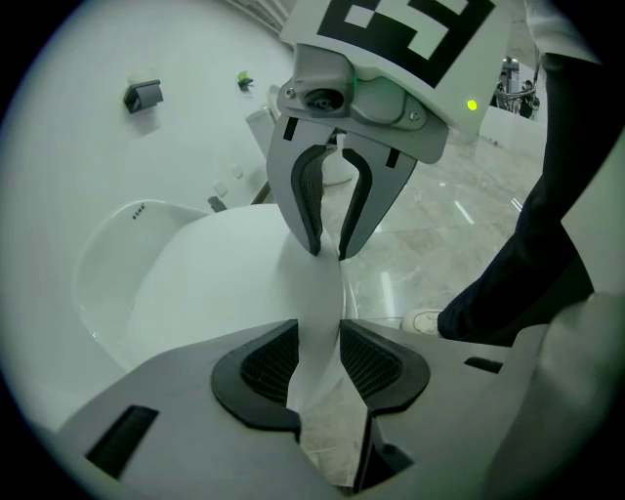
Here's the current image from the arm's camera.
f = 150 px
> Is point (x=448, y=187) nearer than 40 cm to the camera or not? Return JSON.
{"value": false}
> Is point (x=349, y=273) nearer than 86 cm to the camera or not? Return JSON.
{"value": true}
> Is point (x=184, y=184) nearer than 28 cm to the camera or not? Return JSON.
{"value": false}
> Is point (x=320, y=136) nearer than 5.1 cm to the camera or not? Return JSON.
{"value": false}
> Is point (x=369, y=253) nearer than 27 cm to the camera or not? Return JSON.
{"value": false}
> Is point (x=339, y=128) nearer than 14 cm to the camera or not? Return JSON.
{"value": true}
